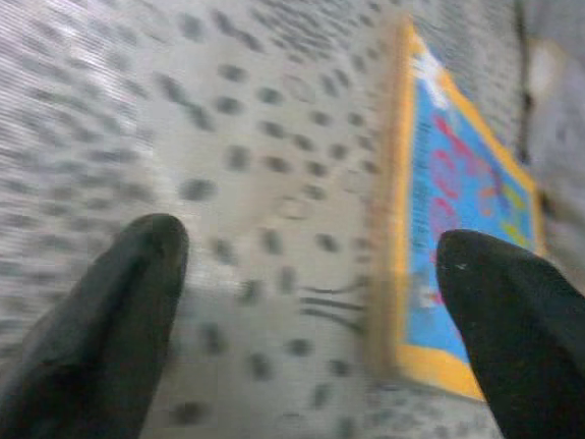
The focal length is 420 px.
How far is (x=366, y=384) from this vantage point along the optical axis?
0.444ft

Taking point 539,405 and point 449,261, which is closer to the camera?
point 539,405

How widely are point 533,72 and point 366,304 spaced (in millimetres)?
315

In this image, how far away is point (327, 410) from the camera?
0.124 meters

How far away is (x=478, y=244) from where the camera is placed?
86mm

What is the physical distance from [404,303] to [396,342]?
15 millimetres

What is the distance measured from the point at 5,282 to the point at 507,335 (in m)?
0.094

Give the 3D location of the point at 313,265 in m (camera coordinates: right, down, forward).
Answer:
(0.007, 0.015, 0.133)

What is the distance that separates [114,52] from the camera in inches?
4.15

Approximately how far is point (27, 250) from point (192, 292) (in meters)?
0.038

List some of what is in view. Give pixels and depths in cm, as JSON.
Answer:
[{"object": "book", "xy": [427, 216], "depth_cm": 17.5}]

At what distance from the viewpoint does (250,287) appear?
0.116 meters

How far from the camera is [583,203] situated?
292mm

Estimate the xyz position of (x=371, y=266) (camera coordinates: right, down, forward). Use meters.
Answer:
(0.028, 0.017, 0.148)

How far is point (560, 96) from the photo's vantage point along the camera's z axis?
0.337 metres

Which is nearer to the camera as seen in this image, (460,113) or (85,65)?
(85,65)

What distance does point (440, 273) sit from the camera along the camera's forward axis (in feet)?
0.337
